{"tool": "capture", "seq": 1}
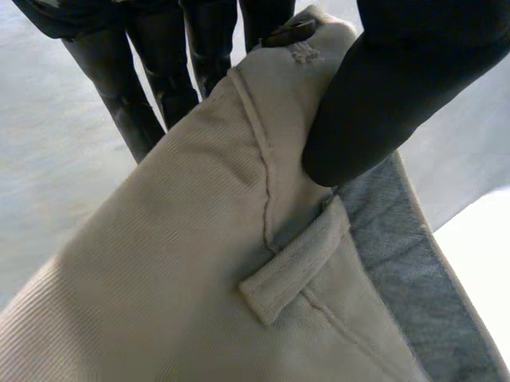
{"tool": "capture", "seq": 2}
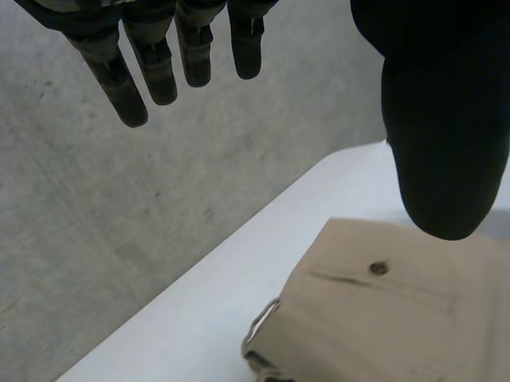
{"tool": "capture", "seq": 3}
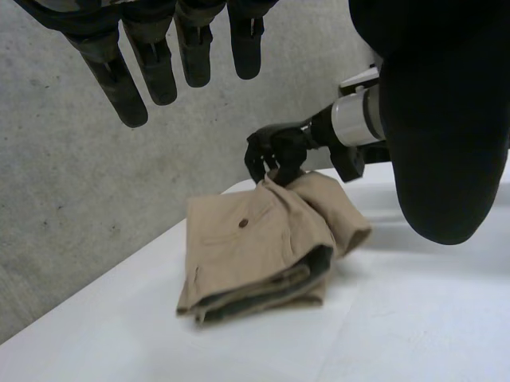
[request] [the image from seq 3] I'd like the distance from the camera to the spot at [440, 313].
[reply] 299 mm
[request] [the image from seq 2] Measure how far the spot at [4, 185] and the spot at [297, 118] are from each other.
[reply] 665 mm
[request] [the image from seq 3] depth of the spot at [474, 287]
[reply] 316 mm
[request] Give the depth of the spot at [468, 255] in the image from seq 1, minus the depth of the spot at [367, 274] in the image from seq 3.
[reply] 187 mm
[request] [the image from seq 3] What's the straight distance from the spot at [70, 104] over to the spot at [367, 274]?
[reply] 645 mm
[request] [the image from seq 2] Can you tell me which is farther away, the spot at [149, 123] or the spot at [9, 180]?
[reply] the spot at [149, 123]
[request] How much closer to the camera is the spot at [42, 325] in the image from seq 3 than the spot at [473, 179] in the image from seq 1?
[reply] 299 mm
